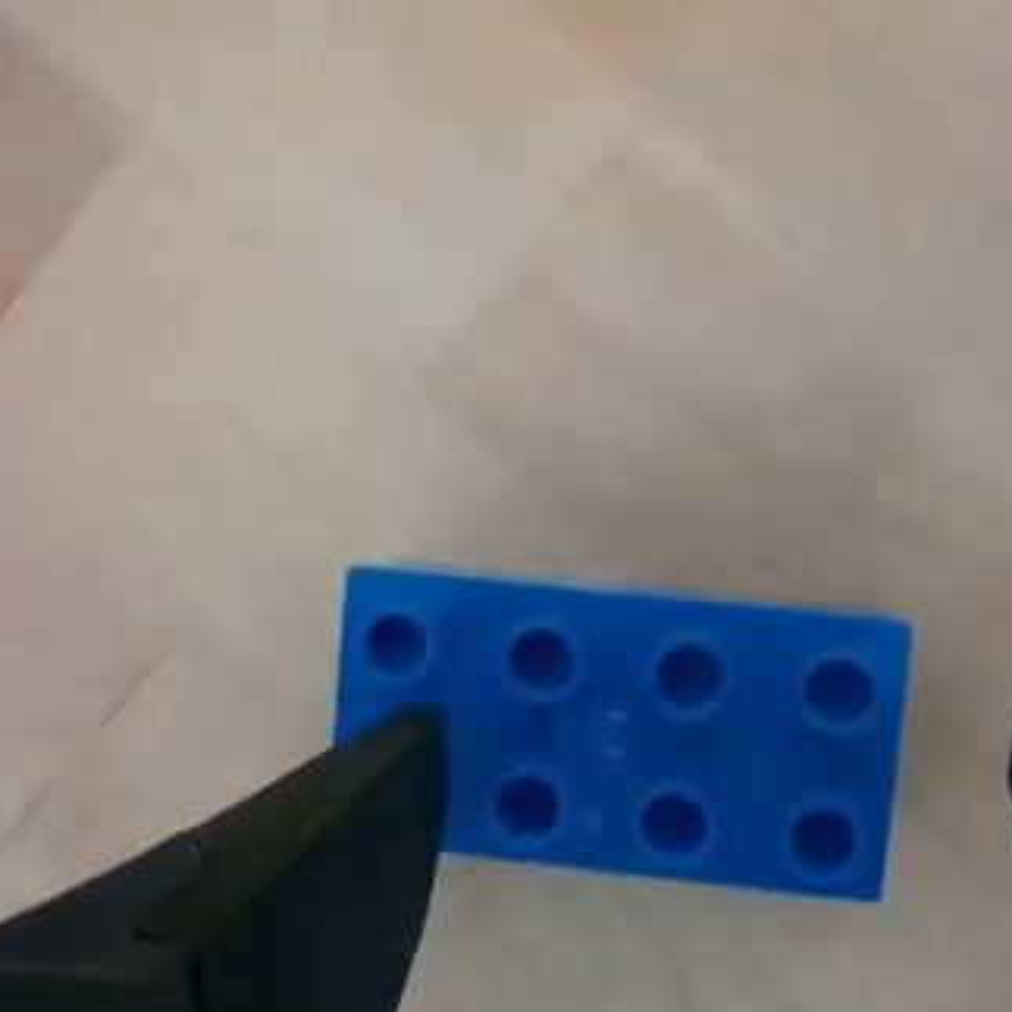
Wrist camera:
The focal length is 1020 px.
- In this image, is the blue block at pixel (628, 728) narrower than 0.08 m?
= Yes.
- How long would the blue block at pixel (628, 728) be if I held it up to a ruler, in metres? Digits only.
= 0.06
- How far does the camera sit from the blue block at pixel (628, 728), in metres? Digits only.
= 0.11
